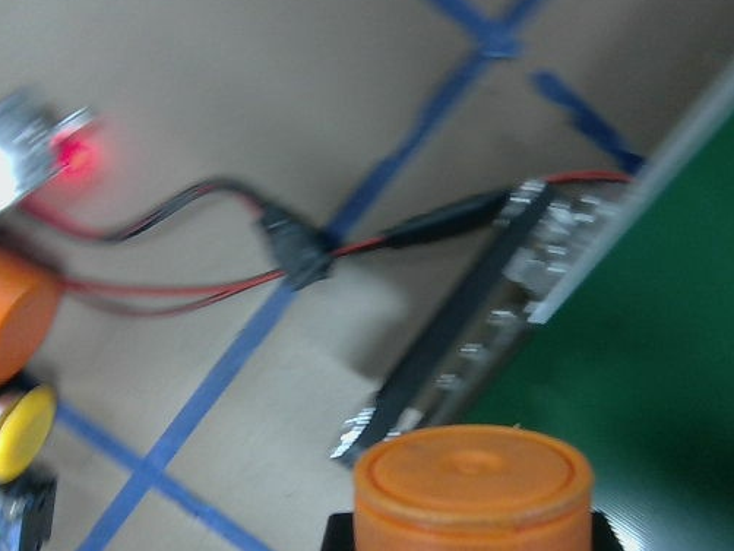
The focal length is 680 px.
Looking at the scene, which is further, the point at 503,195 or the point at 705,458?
the point at 503,195

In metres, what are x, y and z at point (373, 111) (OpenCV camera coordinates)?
(0.003, -0.068, 0.285)

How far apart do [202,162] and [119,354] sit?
9.3cm

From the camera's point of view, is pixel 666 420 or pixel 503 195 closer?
pixel 666 420

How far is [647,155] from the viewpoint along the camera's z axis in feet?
0.898

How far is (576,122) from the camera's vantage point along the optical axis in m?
0.276

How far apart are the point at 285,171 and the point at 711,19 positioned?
181mm

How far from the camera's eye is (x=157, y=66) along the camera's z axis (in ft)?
0.947

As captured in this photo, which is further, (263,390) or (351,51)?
(263,390)

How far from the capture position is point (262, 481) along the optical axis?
1.025 ft

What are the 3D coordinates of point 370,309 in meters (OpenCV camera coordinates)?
(0.002, 0.015, 0.296)

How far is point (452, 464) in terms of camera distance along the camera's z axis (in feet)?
0.450

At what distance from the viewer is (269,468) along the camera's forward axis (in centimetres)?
31.1

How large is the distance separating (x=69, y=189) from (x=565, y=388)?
0.220 metres

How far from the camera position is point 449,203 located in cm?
28.7

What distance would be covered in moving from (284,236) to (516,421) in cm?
12.8

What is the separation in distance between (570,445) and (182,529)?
19.4 centimetres

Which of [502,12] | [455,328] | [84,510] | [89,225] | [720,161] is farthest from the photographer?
[84,510]

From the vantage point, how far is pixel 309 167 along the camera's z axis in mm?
289

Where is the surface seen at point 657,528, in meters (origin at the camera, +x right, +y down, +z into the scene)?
(0.099, 0.086, 0.221)

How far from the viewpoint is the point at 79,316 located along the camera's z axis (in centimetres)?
30.6

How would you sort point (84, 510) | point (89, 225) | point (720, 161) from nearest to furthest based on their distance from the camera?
point (720, 161)
point (89, 225)
point (84, 510)

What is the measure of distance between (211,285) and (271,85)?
0.089m
